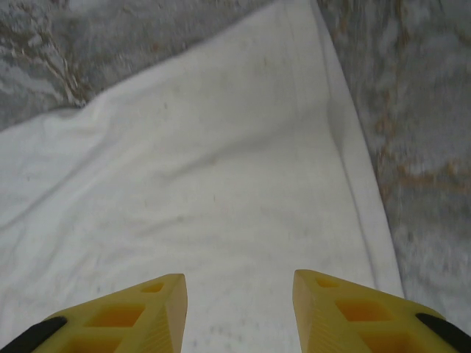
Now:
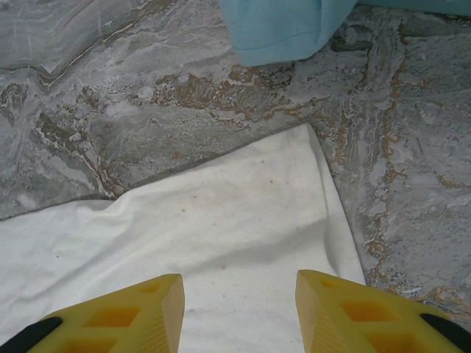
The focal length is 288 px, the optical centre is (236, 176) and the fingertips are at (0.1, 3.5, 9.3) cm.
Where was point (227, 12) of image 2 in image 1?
out of view
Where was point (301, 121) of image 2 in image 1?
out of view
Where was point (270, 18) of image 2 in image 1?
out of view
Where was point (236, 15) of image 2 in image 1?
out of view
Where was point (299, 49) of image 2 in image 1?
out of view
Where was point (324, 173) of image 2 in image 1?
[326, 46]
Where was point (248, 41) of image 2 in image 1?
out of view
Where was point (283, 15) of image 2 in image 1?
out of view
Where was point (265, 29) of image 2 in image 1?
out of view
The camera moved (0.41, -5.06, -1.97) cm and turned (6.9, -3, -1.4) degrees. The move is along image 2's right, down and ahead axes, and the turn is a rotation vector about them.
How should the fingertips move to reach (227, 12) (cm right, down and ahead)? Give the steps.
Same point in image 1: out of view, so can't triangulate
Depth ≈ 16.9 cm
Right of the camera ≈ -0.5 cm
Down from the camera ≈ -9.8 cm
From the fingertips = (right, down, depth) - fingertips = (-0.5, -9.8, 16.9) - (0.1, 3.5, 9.3) = (-0.6, -13.3, 7.6) cm
Is that point where the fingertips would close? no
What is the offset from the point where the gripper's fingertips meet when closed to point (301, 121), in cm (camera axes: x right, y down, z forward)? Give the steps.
Same point in image 1: out of view, so can't triangulate
Depth ≈ 19.5 cm
Right of the camera = (x - centre x) * depth / focal length = (301 - 236) * 19.5 / 288 = 4.4 cm
Down from the camera = (y - centre y) * depth / focal length = (121 - 176) * 19.5 / 288 = -3.7 cm
From the fingertips = (right, down, depth) - fingertips = (4.4, -3.7, 19.5) - (0.1, 3.5, 9.3) = (4.3, -7.2, 10.2) cm
Is that point where the fingertips would close? no
